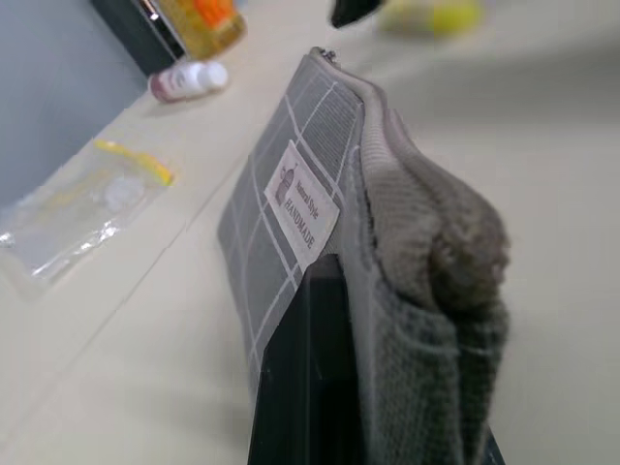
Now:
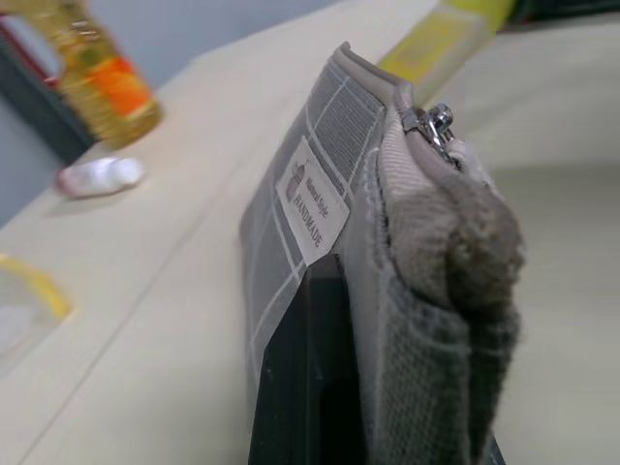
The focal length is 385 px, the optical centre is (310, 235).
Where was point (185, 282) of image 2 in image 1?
hidden
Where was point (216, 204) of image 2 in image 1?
hidden
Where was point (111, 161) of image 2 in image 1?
[202, 66]
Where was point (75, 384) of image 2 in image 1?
[182, 224]
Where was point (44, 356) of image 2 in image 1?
[156, 209]
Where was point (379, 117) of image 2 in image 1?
moved
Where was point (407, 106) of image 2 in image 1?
moved
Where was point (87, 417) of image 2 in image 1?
[194, 242]
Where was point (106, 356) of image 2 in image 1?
[205, 208]
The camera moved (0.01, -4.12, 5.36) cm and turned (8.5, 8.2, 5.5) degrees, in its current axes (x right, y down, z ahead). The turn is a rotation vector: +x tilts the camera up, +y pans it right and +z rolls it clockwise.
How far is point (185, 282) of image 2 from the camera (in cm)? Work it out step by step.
In image 1: hidden, so can't triangulate
Depth ~ 24.6 cm
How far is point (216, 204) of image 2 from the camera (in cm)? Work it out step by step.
In image 1: hidden, so can't triangulate
Depth ~ 30.3 cm
